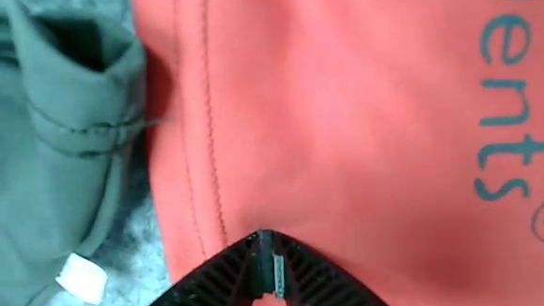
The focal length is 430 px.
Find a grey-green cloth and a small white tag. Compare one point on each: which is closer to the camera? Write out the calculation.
Grey-green cloth: pixel (67, 131), depth ~ 8.2 cm
Small white tag: pixel (83, 278), depth ~ 11.7 cm
Comparison: 8.2 < 11.7
Closer: grey-green cloth
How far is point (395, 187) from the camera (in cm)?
11.5
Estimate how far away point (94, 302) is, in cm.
13.2
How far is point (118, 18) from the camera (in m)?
0.11
